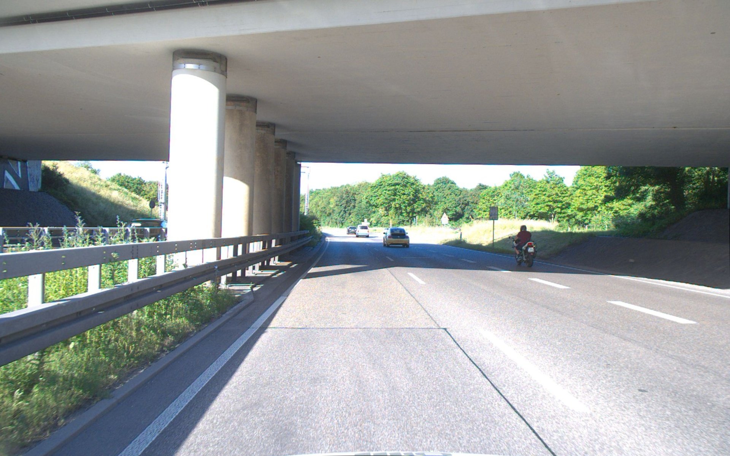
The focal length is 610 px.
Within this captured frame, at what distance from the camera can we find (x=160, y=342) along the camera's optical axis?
7.37 m

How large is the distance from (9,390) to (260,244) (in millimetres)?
15650

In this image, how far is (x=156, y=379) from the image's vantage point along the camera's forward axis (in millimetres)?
6162

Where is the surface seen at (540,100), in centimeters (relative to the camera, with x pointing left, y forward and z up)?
(-502, 1820, 349)

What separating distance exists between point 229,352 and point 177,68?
360 inches

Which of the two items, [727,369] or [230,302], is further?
[230,302]

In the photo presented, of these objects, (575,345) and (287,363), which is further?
(575,345)

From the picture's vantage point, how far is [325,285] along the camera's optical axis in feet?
54.9

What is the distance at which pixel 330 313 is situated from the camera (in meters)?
11.3

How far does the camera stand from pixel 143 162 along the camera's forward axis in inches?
1875

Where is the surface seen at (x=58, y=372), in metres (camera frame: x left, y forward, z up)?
(2.72, 5.35, -1.23)

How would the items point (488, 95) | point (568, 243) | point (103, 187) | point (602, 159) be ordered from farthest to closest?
1. point (103, 187)
2. point (568, 243)
3. point (602, 159)
4. point (488, 95)

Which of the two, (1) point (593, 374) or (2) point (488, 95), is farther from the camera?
(2) point (488, 95)

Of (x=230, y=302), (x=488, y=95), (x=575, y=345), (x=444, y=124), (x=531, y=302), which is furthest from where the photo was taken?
(x=444, y=124)

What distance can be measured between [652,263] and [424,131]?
37.8 feet

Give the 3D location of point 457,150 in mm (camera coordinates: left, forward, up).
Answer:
(-4332, 30903, 3532)

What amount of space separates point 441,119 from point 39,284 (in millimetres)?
17974

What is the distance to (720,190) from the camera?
37.1 m

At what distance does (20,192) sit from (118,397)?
5172 cm

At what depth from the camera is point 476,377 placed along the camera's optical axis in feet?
21.2

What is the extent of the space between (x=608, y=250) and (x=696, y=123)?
1336cm

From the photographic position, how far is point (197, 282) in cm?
995

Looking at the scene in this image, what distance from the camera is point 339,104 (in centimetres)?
2028
